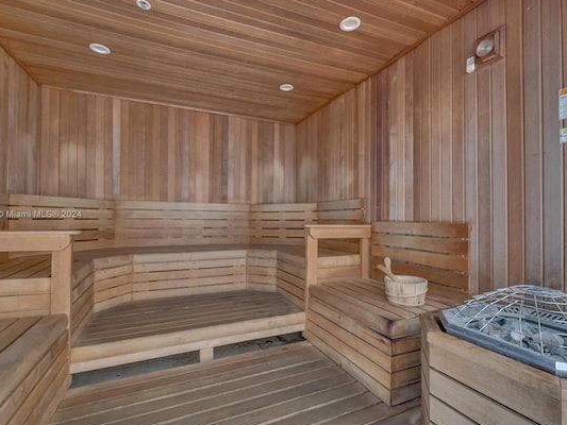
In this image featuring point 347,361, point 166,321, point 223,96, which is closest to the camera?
point 347,361

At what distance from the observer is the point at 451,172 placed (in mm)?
2078

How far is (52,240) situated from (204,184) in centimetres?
248

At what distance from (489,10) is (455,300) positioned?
6.33ft

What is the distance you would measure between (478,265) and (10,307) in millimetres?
2864

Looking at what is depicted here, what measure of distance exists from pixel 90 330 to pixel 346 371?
182cm

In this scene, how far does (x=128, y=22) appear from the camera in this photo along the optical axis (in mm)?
2147

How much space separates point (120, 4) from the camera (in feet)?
6.42

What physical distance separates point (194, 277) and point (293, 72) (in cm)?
236

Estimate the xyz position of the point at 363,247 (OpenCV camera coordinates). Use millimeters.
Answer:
(764, 331, 2700)

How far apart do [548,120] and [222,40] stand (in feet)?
7.52

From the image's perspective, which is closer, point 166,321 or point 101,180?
point 166,321

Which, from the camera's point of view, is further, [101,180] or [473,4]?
[101,180]

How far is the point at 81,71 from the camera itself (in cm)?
293

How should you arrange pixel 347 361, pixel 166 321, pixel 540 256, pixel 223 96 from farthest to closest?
pixel 223 96, pixel 166 321, pixel 347 361, pixel 540 256

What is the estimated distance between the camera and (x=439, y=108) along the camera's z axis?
2.17 m

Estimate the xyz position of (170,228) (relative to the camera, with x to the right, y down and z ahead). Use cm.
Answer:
(-149, 22, 378)

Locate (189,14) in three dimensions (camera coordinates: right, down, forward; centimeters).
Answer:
(-66, -141, 204)

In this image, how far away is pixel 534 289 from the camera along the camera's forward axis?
4.49ft

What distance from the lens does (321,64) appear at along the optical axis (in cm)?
272

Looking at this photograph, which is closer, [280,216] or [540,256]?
[540,256]

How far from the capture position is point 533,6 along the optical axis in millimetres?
1603

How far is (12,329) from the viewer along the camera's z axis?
1465mm
